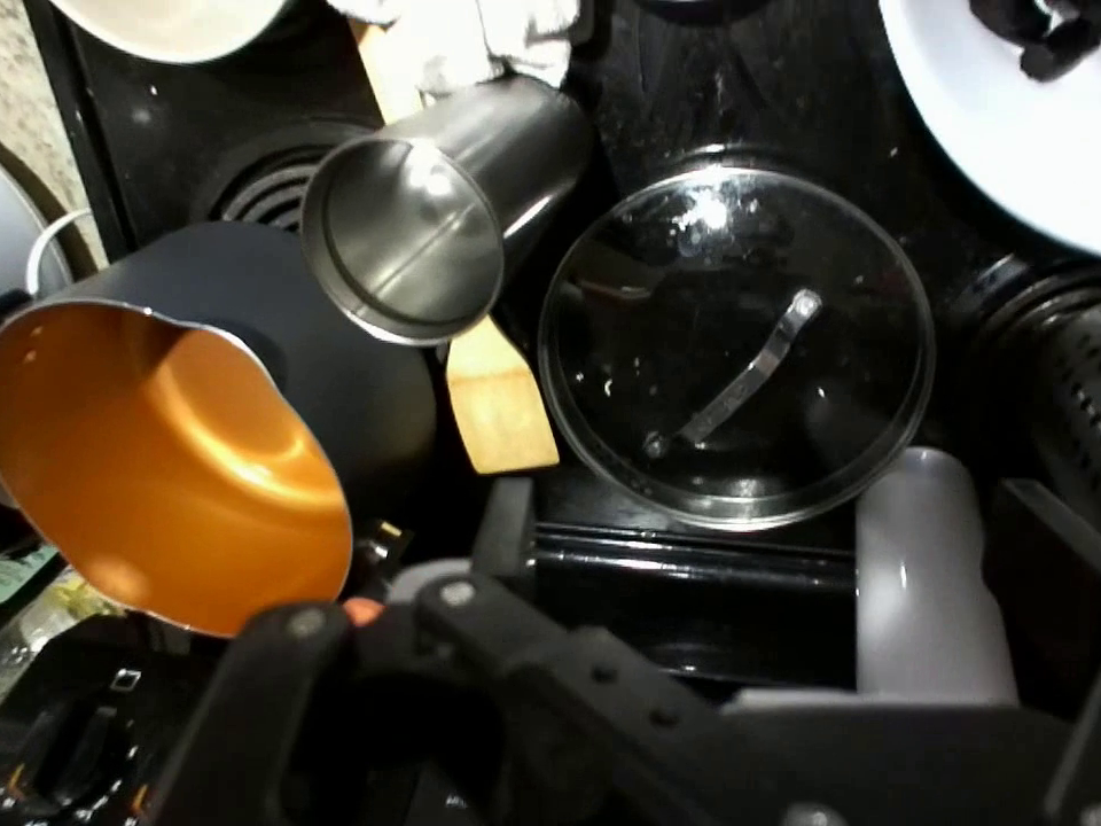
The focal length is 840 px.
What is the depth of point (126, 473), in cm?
56.1
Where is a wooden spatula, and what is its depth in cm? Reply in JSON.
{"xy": [501, 414], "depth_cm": 53.8}
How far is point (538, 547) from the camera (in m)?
0.600
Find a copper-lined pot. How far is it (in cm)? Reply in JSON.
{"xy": [157, 482], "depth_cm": 57.5}
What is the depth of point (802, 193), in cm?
44.6
